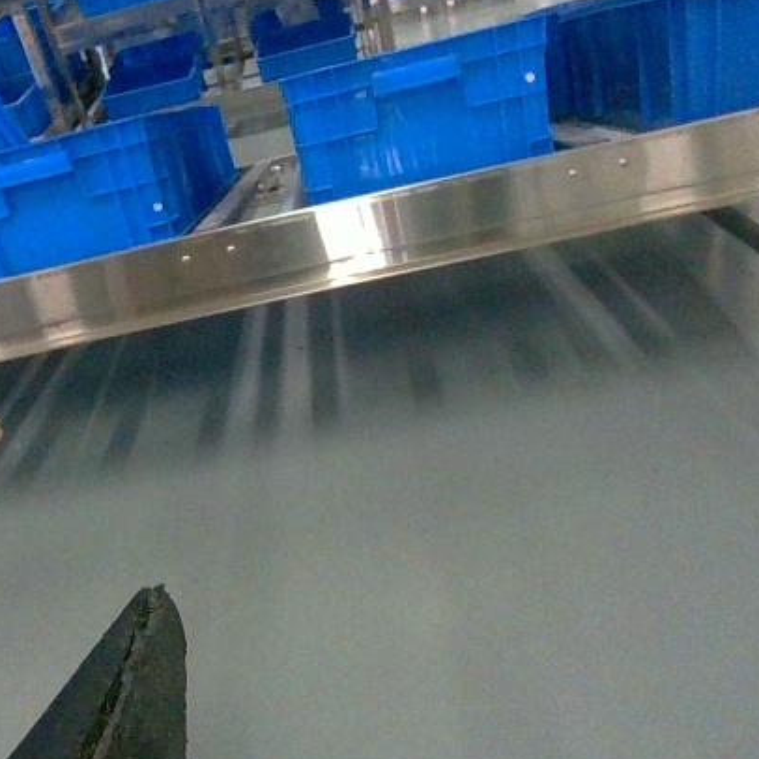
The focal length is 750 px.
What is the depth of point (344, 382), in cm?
132.9
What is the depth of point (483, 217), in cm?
94.3
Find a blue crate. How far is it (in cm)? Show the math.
Pixel: (447, 107)
Opposite edges: (296, 142), (545, 83)
Apparent size = √((545 - 296)² + (142 - 83)²) = 256 px
True size ≈ 31.9 cm
Depth = focal length × true size / apparent size = 750 × 31.9 / 256 = 93.5 cm
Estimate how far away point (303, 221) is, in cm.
92.0
